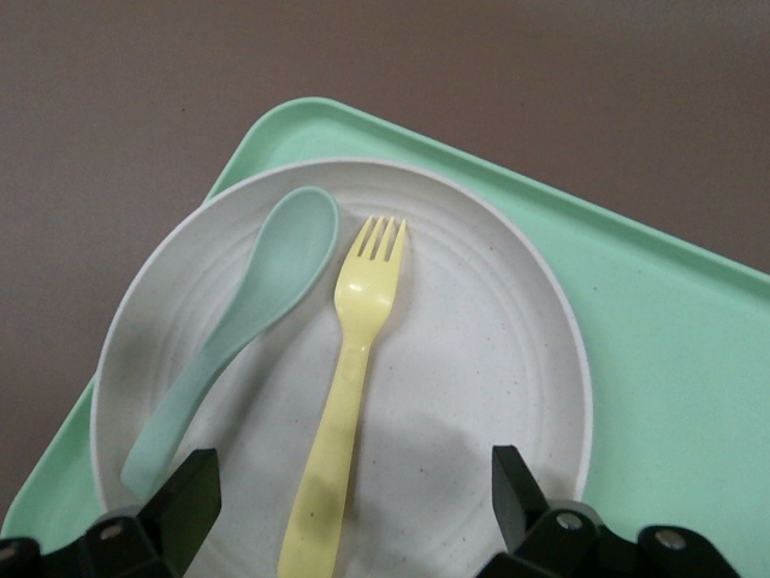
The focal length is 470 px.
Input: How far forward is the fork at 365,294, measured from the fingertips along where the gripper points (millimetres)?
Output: 39 millimetres in the pointing direction.
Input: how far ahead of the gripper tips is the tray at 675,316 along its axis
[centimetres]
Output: Approx. 3.0 centimetres.
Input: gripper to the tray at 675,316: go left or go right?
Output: Right, as far as I can tell.
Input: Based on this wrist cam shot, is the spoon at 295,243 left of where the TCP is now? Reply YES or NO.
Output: YES
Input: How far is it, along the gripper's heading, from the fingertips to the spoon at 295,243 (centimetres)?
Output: 5.1 centimetres more.
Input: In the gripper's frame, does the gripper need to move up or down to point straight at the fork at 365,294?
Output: It's up in the gripper's frame.
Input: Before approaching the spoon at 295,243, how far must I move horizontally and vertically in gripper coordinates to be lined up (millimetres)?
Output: Go 30 millimetres left and 75 millimetres up.
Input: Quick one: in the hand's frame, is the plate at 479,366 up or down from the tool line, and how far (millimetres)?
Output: Go 25 millimetres up.
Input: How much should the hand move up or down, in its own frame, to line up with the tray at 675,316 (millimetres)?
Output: Shift 46 millimetres up.
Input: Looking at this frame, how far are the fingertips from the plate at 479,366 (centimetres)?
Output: I'd put it at 6.3 centimetres.
